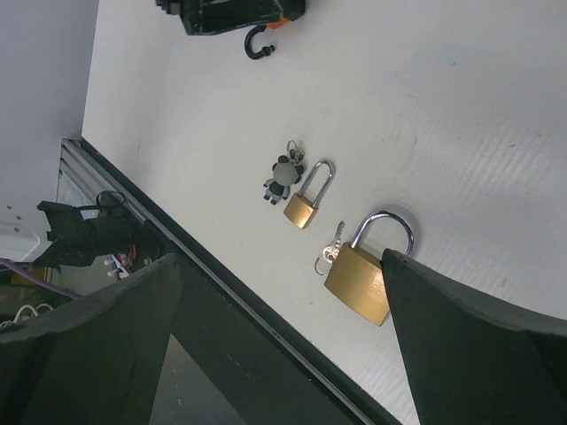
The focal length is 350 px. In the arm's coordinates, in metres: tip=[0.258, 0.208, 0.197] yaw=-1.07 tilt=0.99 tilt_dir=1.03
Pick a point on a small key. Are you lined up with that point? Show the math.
Small key: pixel (330, 252)
Where the gripper would land, going straight down: (416, 223)
Error right in the picture: about -0.085 m
Error up in the picture: about -0.034 m
Picture right, in the arm's axes = (cos(yaw), sin(yaw)) = (cos(-1.07), sin(-1.07)) = (0.480, -0.877)
Picture up, in the arm's axes = (-sin(yaw), cos(yaw)) = (0.877, 0.480)
Move = error right * picture right + error up * picture up = -0.085 * (0.480, -0.877) + (-0.034) * (0.877, 0.480) = (-0.071, 0.058) m
New position = tip + move = (0.258, 0.208) + (-0.071, 0.058) = (0.187, 0.266) m
Length of the move = sqrt((-0.071)^2 + 0.058^2) = 0.092 m
Lined up (within 0.02 m)? 0.092 >= 0.02, so no
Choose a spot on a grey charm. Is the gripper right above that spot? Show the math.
Grey charm: pixel (283, 177)
Where the gripper would land, going straight down: (416, 223)
Error right in the picture: about -0.130 m
Error up in the picture: about 0.042 m
Picture right, in the arm's axes = (cos(yaw), sin(yaw)) = (cos(-1.07), sin(-1.07)) = (0.480, -0.877)
Picture up, in the arm's axes = (-sin(yaw), cos(yaw)) = (0.877, 0.480)
Move = error right * picture right + error up * picture up = -0.130 * (0.480, -0.877) + 0.042 * (0.877, 0.480) = (-0.026, 0.134) m
New position = tip + move = (0.258, 0.208) + (-0.026, 0.134) = (0.232, 0.342) m
Length of the move = sqrt((-0.026)^2 + 0.134^2) = 0.136 m
Lined up (within 0.02 m)? 0.136 >= 0.02, so no
